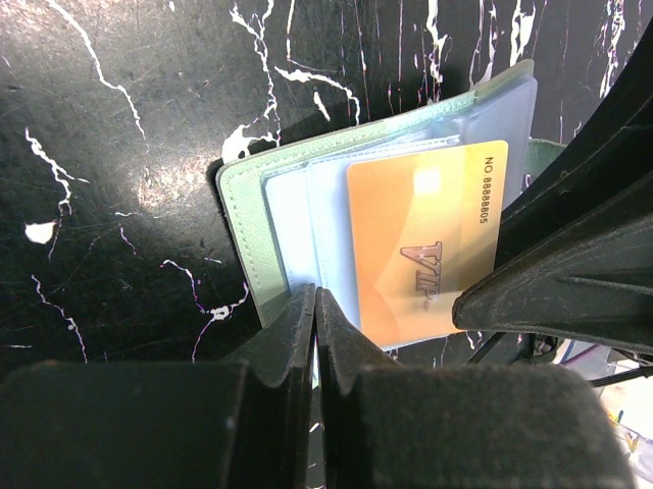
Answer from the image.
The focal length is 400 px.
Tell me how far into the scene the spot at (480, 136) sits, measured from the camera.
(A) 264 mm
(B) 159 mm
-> (B)
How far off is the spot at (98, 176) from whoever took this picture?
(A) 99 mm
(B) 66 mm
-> (A)
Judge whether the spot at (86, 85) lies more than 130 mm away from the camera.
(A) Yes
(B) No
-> (B)
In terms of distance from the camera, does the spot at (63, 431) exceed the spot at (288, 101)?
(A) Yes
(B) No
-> (B)
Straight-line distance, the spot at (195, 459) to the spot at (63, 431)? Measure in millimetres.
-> 11 mm.
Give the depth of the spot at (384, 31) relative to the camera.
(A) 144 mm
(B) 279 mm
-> (A)
